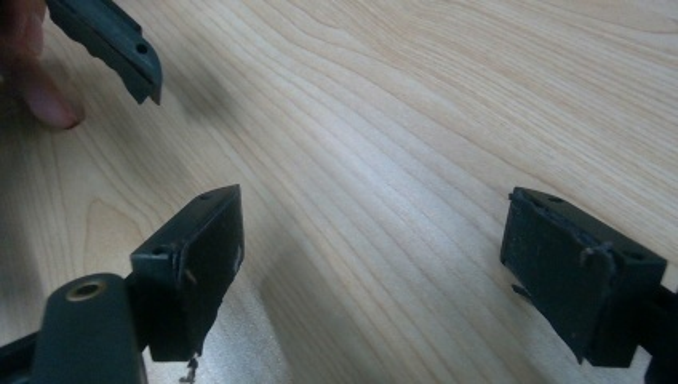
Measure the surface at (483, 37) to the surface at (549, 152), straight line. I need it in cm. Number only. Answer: 6.4
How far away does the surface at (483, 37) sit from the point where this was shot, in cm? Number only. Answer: 15.1
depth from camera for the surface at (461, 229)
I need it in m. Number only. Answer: 0.109
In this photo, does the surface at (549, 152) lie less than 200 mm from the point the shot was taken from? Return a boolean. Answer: True
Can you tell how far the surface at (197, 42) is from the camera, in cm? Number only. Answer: 17.6
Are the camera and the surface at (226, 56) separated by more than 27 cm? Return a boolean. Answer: False
